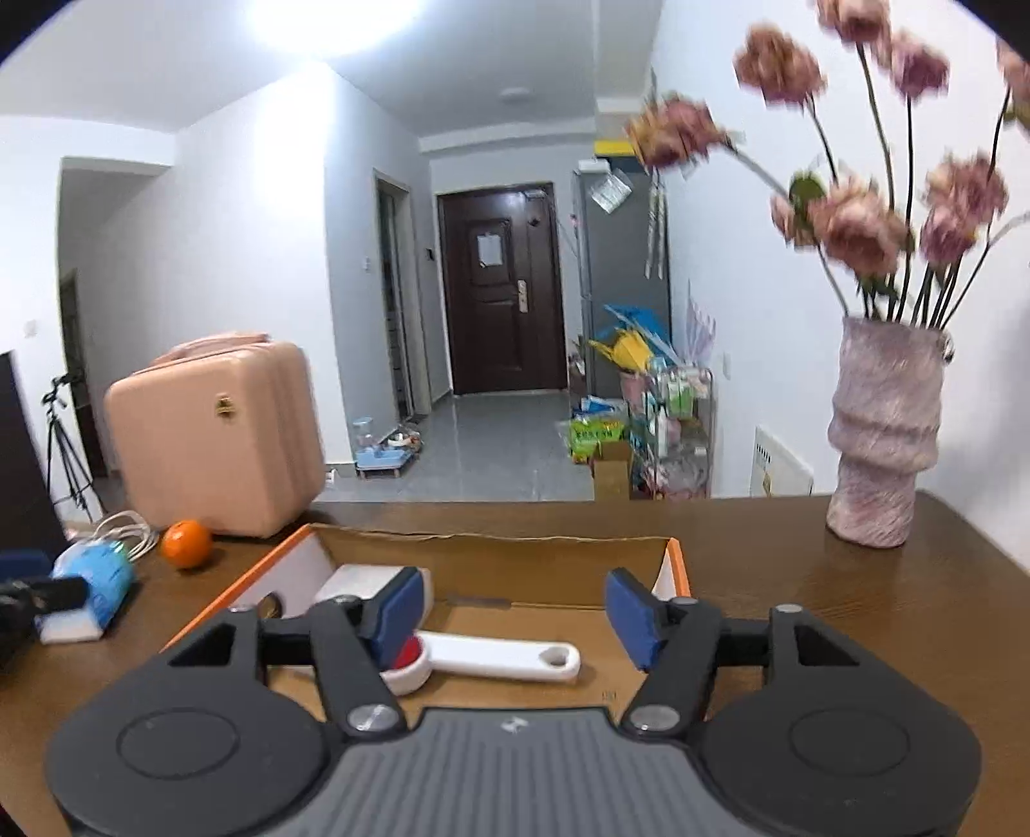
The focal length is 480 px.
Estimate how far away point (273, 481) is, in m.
0.511
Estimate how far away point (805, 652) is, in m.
0.074
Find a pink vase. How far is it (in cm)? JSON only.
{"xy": [885, 425], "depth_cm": 36.1}
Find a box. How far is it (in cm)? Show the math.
Position in the image: (613, 457)
Edges: (592, 470), (631, 469)
Size in pixels = √((631 - 592)² + (470 - 469)²) = 39 px
Physical size ≈ 17.7 cm
Distance = focal length × physical size / size in pixels = 480 × 17.7 / 39 = 217.8 cm
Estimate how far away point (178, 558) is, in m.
0.455
